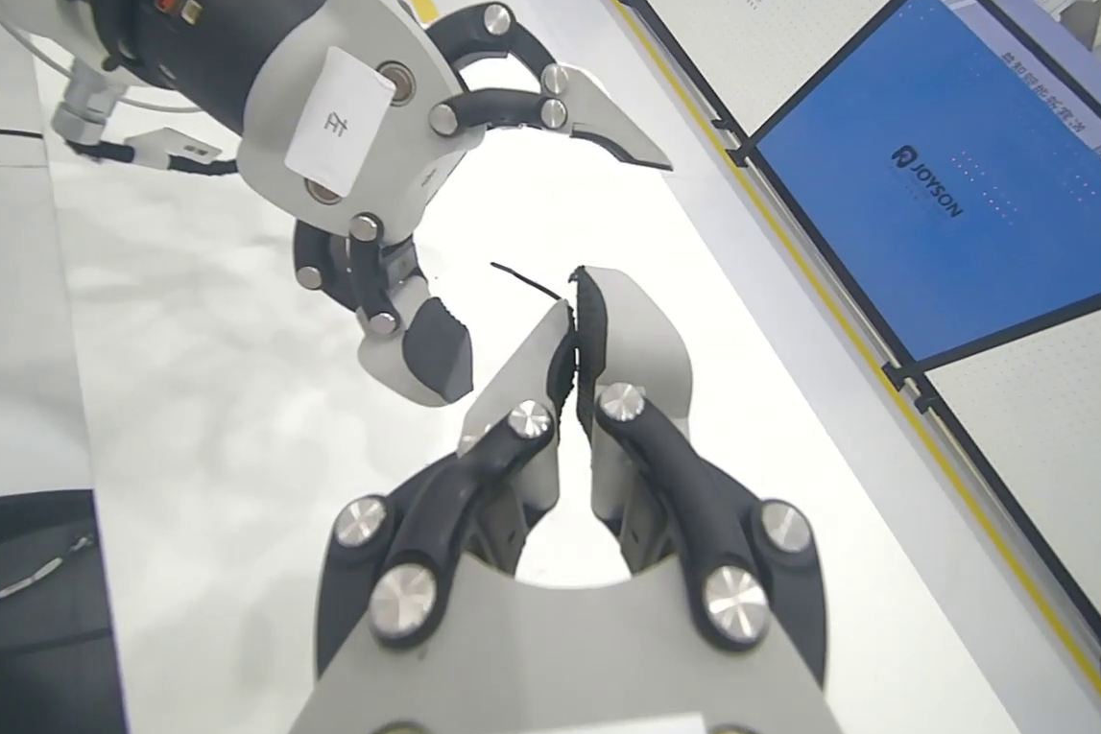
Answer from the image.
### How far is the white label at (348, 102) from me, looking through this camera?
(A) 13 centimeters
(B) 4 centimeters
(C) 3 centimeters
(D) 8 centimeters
A

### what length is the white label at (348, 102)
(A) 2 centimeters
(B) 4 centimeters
B

